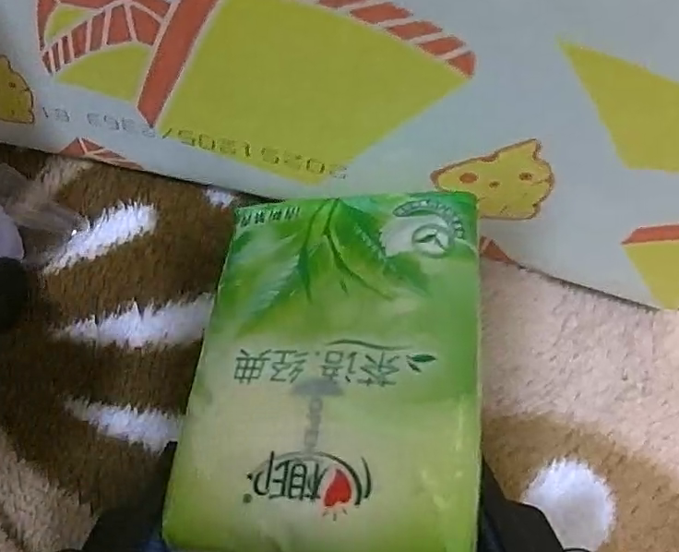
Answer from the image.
**Identify whichever of the spot at x=202, y=274 and the spot at x=208, y=48 lies farther from the camera.**
the spot at x=202, y=274

**Is the spot at x=651, y=302 farther from the camera than the spot at x=224, y=542, or is it the other way around?**
the spot at x=651, y=302

**Give me the direct distance from the spot at x=222, y=180 to the spot at x=224, y=542. Measure in meters.**
0.088 m

**Guess how far the spot at x=288, y=183 is from the lens. Measure in meters.**
0.133 m

**Find the real distance, not the image one, between the spot at x=288, y=183 and the spot at x=651, y=302. Measure in meters.**
0.098 m

**Guess how far the spot at x=359, y=155 is from the lens. Measure in meters.**
0.117 m

**What depth would a depth sensor at the camera report for the spot at x=222, y=180 (meters)?**
0.140 m

